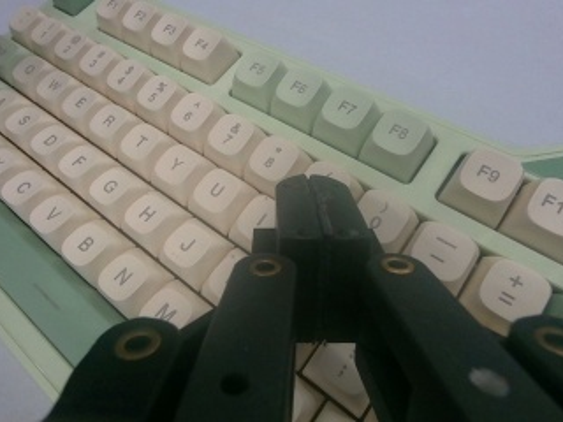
[INFO] deeper object, point <213, 187> vs point <58, 32>: point <58, 32>
[INFO] point <489, 248> observed depth (inches): 4
[INFO] camera proximity point <387, 81> vs point <127, 206>: point <127, 206>
